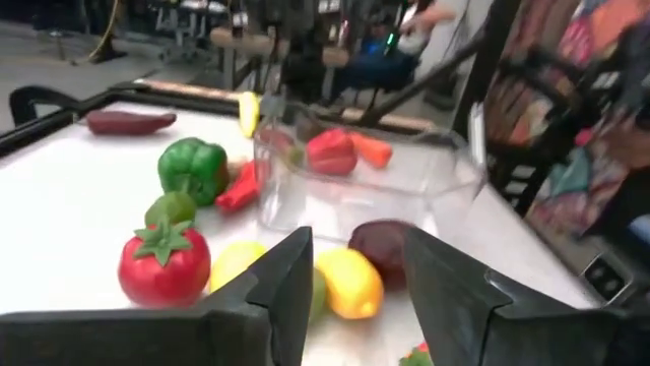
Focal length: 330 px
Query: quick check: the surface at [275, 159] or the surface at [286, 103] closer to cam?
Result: The surface at [275, 159], it seems.
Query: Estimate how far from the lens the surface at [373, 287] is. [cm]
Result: Somewhere near 27.2 centimetres.
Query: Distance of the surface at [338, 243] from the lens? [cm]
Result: The camera is 38.1 centimetres from the surface at [338, 243].
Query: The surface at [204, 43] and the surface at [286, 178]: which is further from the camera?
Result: That would be the surface at [204, 43].
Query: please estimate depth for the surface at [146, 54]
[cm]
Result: About 425.6 centimetres.
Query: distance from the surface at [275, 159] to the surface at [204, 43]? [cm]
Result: approx 439.0 centimetres
